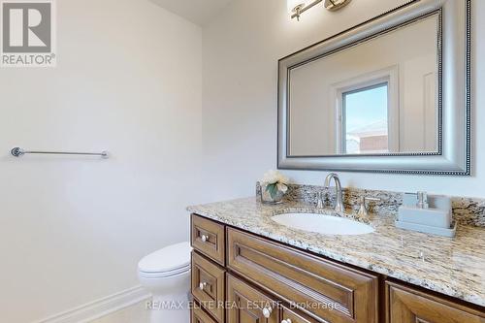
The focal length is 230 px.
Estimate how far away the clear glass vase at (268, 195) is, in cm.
129.4
